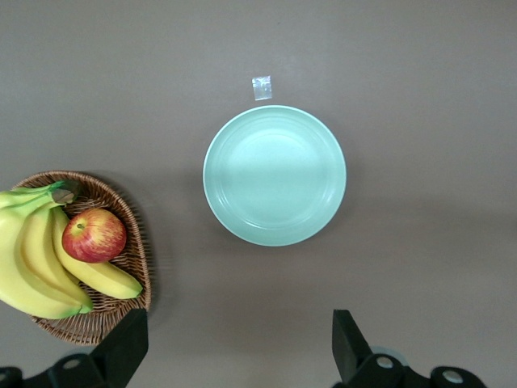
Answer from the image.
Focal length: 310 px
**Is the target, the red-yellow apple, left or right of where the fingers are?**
left

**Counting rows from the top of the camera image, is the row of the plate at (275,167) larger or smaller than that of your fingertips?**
smaller

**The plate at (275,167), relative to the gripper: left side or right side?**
right

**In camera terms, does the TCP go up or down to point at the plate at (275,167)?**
up

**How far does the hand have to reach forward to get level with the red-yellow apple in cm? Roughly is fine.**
24 centimeters

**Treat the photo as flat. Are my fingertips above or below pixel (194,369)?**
above

